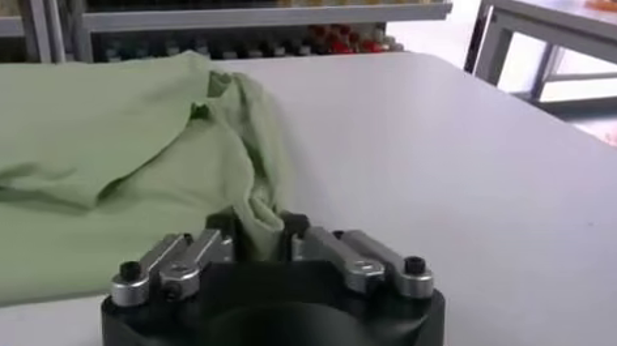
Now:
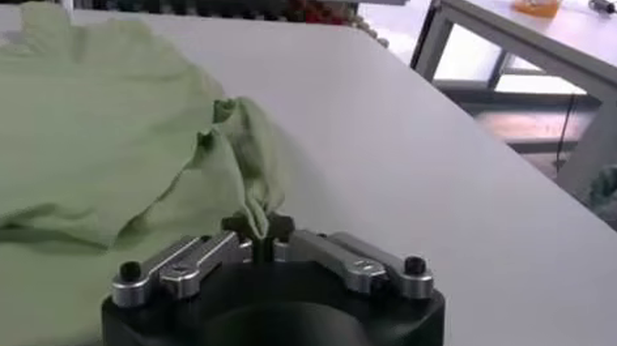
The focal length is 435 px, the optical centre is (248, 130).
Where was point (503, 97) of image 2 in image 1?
[549, 106]
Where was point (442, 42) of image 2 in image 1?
[500, 56]
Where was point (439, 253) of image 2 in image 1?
out of view
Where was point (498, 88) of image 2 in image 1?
[542, 97]
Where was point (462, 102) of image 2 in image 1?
hidden
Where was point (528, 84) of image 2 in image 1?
[574, 89]
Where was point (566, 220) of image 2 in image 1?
out of view
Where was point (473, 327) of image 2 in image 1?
out of view
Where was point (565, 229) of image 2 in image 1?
out of view
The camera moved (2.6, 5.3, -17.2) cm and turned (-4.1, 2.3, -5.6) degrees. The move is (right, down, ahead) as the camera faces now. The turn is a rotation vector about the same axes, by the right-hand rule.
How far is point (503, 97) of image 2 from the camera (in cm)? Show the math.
Match in image 1: (549, 106)
Lens distortion: small
With the camera's turn undone = (549, 106) rotated by (4.1, -2.3, 5.6) degrees = (527, 104)
Shift in x = 527 - 503 = 24 px
Pixels from centre = 527 - 248 = 279 px
Depth = (focal length * move right - pixels from centre * move ahead) / shift = (435 * 2.6 - 279 * (-17.2)) / 24 = (1131 - (-4798.8)) / 24 = 5929.8 / 24 = 247.1 cm
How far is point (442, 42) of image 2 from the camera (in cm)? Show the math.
Match in image 1: (500, 56)
Lens distortion: small
With the camera's turn undone = (500, 56) rotated by (4.1, -2.3, 5.6) degrees = (488, 50)
Shift in x = 488 - 442 = 46 px
Pixels from centre = 488 - 248 = 240 px
Depth = (focal length * move right - pixels from centre * move ahead) / shift = (435 * 2.6 - 240 * (-17.2)) / 46 = (1131 - (-4128)) / 46 = 5259 / 46 = 114.3 cm
